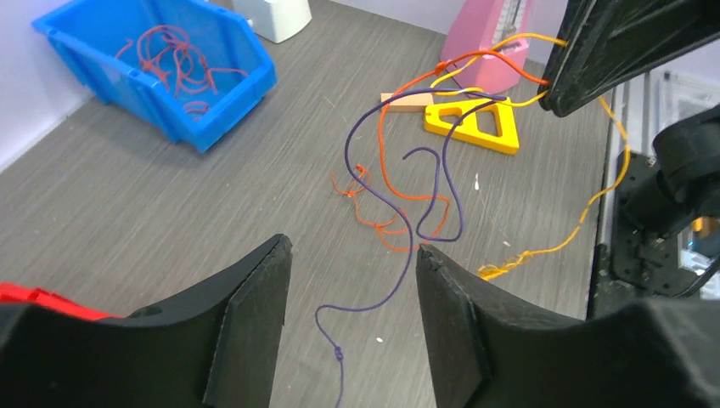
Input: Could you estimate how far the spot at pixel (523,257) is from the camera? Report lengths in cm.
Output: Roughly 42.0 centimeters.
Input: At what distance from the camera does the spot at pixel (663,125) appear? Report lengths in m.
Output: Looks like 0.534 meters.
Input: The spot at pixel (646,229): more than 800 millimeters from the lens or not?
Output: no
